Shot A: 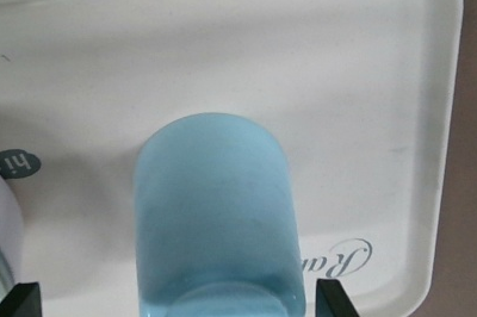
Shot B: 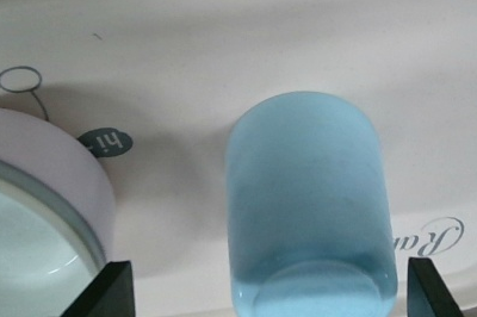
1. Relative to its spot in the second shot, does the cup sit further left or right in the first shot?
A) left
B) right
A) left
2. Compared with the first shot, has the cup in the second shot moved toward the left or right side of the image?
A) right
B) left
A) right
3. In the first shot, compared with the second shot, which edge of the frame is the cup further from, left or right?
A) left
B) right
B) right
